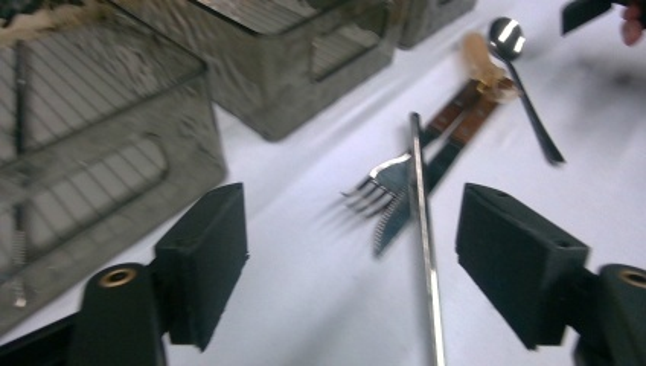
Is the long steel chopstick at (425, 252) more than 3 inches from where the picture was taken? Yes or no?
Yes.
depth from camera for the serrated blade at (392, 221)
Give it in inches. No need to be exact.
8 inches.
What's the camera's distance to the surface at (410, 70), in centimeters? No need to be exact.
30 centimeters.
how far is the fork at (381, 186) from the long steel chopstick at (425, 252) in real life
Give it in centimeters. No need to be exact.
5 centimeters.
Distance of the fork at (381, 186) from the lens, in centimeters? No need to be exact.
21 centimeters.
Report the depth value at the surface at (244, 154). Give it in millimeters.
221 millimeters.
